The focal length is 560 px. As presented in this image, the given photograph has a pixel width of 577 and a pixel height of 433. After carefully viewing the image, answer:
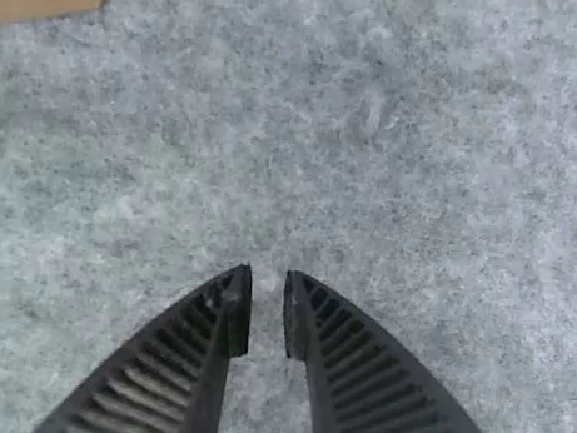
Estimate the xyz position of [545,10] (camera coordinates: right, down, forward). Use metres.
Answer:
(0.099, -0.080, 0.213)

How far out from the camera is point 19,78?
194mm

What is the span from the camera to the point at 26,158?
19.4cm

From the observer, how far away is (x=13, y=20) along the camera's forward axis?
0.19 m

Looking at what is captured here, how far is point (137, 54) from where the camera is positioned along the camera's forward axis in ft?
0.65

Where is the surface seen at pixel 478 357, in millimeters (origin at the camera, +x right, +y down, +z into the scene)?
(69, 51, 204)

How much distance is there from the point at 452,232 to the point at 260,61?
0.09 meters

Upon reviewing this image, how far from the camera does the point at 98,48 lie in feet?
0.65

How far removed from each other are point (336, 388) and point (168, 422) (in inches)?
1.11

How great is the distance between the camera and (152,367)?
0.10 m

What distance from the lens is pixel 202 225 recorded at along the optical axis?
199mm

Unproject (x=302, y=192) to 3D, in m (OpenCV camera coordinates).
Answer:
(0.005, -0.009, 0.202)

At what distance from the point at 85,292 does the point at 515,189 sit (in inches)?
6.21

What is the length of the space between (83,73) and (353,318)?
0.14m

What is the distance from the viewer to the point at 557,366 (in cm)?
20.7

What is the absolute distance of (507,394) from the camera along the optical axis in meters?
0.20

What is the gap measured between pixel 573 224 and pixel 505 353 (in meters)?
0.06

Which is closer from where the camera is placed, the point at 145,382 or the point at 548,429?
the point at 145,382

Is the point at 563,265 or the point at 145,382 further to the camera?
the point at 563,265

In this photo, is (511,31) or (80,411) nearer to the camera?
(80,411)
